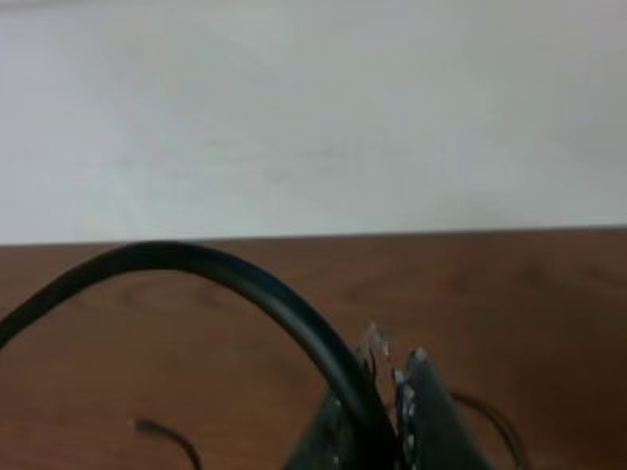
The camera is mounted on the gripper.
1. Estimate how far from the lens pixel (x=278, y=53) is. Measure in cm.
56.2cm, roughly.
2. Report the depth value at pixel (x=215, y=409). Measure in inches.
23.3in or so.
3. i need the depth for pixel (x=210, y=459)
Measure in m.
About 0.551m from the camera.
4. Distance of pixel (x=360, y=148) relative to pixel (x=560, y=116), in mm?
They're about 235mm apart.
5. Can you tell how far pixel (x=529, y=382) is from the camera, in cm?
The camera is 52.3cm from pixel (x=529, y=382).
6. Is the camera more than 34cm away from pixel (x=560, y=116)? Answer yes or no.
yes
